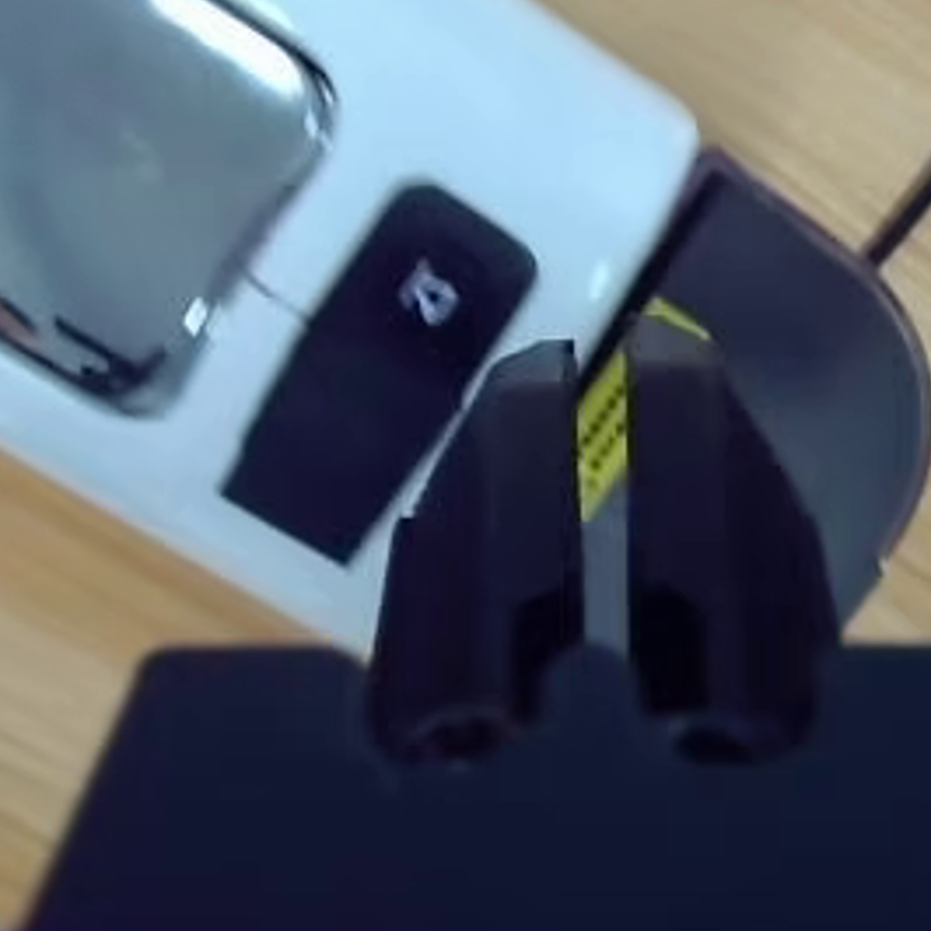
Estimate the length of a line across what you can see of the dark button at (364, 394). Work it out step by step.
Real span ≈ 4.8 cm
Edge pixels: (280, 527), (479, 214)
Span in pixels = √((479 − 280)² + (527 − 214)²) = 371 px
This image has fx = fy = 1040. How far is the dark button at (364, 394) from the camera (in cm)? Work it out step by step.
Depth = focal length × real span / span in pixels = 1040 × 4.8 / 371 = 13.5 cm
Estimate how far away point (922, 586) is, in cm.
37.1
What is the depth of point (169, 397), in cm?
13.0
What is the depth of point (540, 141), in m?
0.13
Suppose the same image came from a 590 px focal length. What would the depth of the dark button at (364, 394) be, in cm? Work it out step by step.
Depth = focal length × real span / span in pixels = 590 × 4.8 / 371 = 7.6 cm
